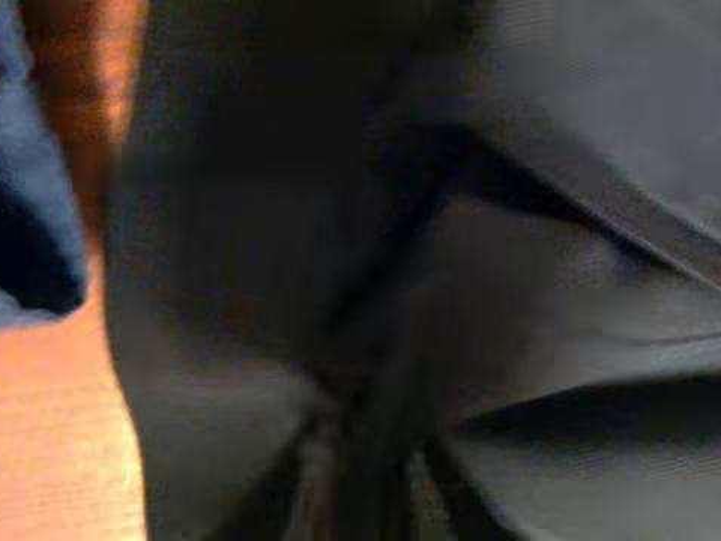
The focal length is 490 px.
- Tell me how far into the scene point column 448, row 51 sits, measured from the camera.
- 13.1 cm.
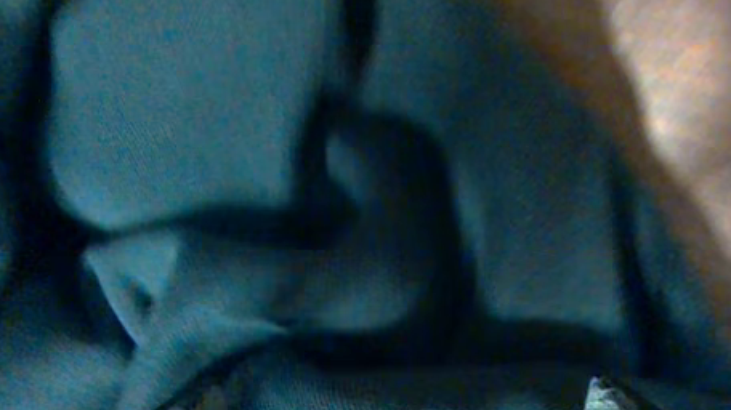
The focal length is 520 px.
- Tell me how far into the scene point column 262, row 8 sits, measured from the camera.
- 11.6 cm.
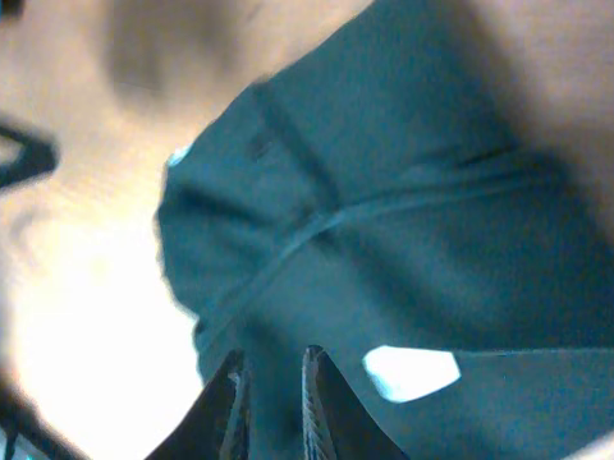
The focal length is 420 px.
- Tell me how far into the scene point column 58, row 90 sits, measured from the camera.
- 31.9 cm.
